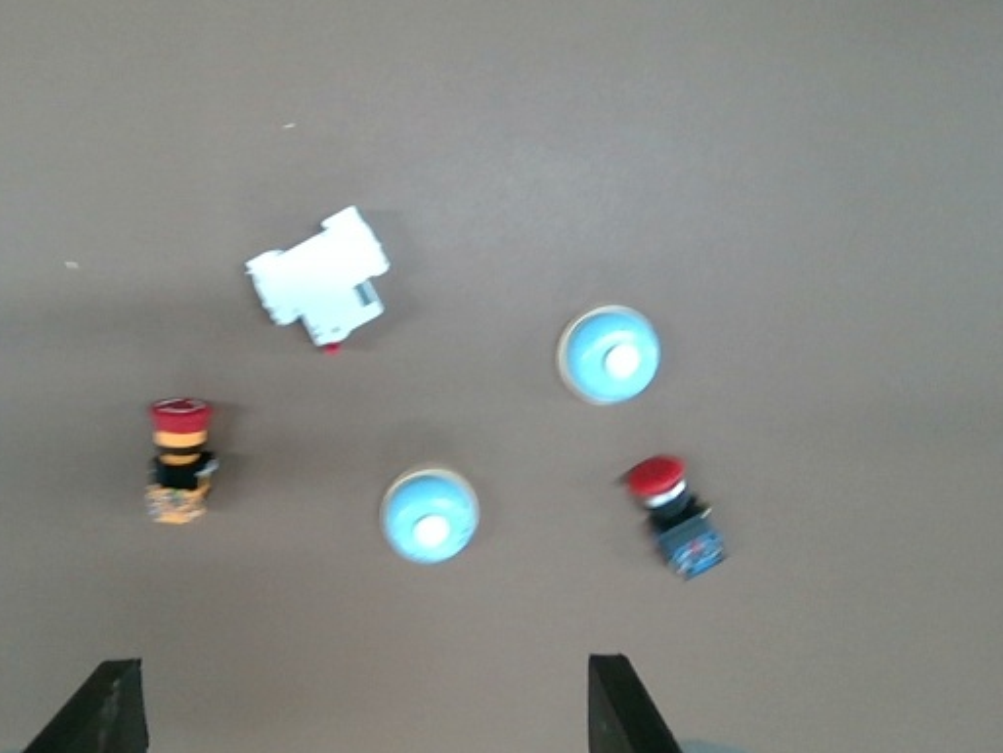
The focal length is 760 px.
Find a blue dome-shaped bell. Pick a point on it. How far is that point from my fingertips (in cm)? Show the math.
Where the fingertips would meet: at (365, 671), depth ≈ 16.4 cm
Blue dome-shaped bell: at (609, 349), depth ≈ 47.6 cm
Forward = object depth - fingertip depth = 47.6 - 16.4 = 31.2 cm
Right of the fingertips ≈ 13.3 cm
Down from the fingertips ≈ -8.9 cm
Total distance = √(forward² + right² + down²) = √(31.2² + 13.3² + (-8.9)²) = 35.1 cm
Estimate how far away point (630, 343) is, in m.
0.47
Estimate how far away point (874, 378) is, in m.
0.52
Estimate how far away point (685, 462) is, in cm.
52.8
